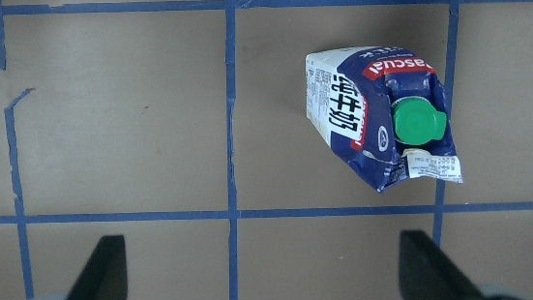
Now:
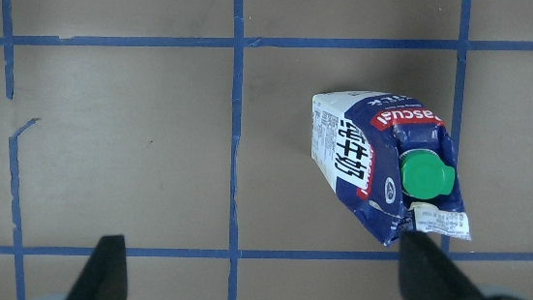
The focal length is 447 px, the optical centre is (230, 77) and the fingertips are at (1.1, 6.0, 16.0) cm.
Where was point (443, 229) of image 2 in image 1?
[435, 173]
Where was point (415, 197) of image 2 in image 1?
[407, 144]
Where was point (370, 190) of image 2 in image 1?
[364, 140]
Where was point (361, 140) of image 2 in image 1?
[354, 93]
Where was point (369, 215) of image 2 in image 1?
[362, 164]
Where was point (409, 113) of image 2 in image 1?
[401, 62]
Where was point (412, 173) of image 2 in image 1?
[404, 120]
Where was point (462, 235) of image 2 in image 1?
[454, 178]
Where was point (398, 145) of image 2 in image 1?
[389, 93]
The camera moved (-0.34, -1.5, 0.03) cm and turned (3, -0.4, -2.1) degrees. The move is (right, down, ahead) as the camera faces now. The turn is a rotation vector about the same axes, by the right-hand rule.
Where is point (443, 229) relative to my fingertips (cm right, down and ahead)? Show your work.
In image 1: (435, 173)
Lens distortion: small
Corrected for the turn = (435, 173) rotated by (-3, 0.4, 2.1) degrees = (437, 206)
Shift in y = 206 − 229 = -23 px
Pixels from centre = 206 − 77 = 129 px
Depth = (focal length × move down − pixels from centre × move ahead) ÷ shift = (447 × (-1.5) − 129 × 0.03) ÷ (-23) = (-670.5 − 3.87) ÷ (-23) = -674.37 ÷ (-23) = 29.3 cm
Right of the camera = (x − centre x) × depth ÷ focal length = (443 − 230) × 29.3 ÷ 447 = 14.0 cm
Down from the camera = (y − centre y) × depth ÷ focal length = (229 − 77) × 29.3 ÷ 447 = 10.0 cm
From the fingertips = (right, down, depth) − fingertips = (14.0, 10.0, 29.3) − (1.1, 6.0, 16.0) = (12.9, 4.0, 13.3) cm
Between the fingers? no
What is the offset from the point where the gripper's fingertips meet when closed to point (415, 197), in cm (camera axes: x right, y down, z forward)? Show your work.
In image 1: (407, 144)
Lens distortion: small
Corrected for the turn = (407, 144) rotated by (-3, 0.4, 2.1) degrees = (409, 175)
Shift in y = 175 − 197 = -22 px
Pixels from centre = 175 − 77 = 98 px
Depth = (focal length × move down − pixels from centre × move ahead) ÷ shift = (447 × (-1.5) − 98 × 0.03) ÷ (-22) = (-670.5 − 2.94) ÷ (-22) = -673.44 ÷ (-22) = 30.6 cm
Right of the camera = (x − centre x) × depth ÷ focal length = (415 − 230) × 30.6 ÷ 447 = 12.7 cm
Down from the camera = (y − centre y) × depth ÷ focal length = (197 − 77) × 30.6 ÷ 447 = 8.2 cm
From the fingertips = (right, down, depth) − fingertips = (12.7, 8.2, 30.6) − (1.1, 6.0, 16.0) = (11.6, 2.2, 14.6) cm
Between the fingers? no
